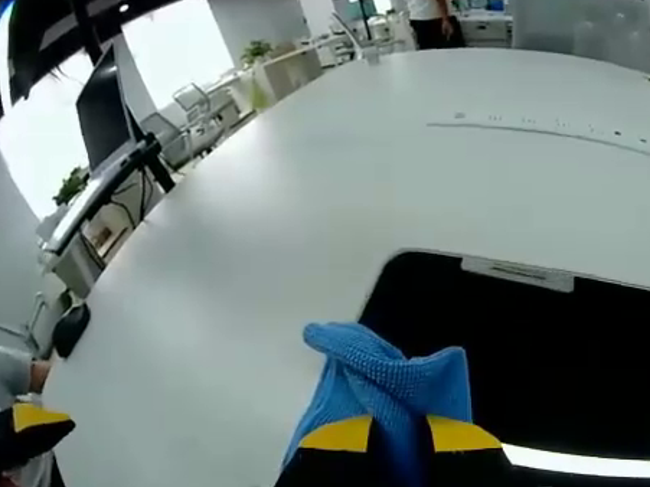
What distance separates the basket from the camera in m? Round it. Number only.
basket not visible
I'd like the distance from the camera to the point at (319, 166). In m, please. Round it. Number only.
0.34
